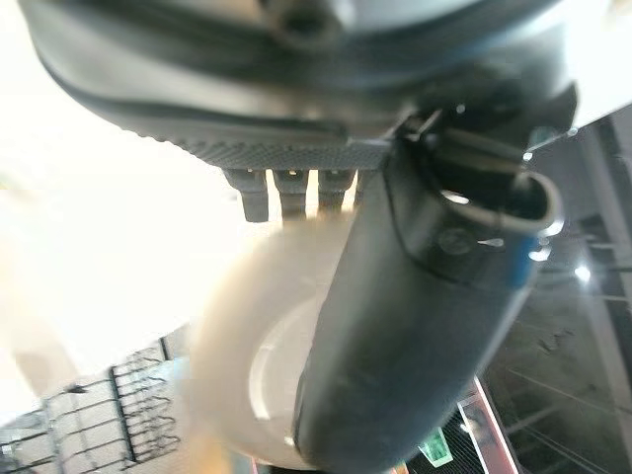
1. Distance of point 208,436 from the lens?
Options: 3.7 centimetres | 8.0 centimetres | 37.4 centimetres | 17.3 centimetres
17.3 centimetres
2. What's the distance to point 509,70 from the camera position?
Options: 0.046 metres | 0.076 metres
0.046 metres
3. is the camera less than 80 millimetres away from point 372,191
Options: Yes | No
Yes
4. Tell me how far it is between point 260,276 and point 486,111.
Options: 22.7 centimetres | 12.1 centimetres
12.1 centimetres
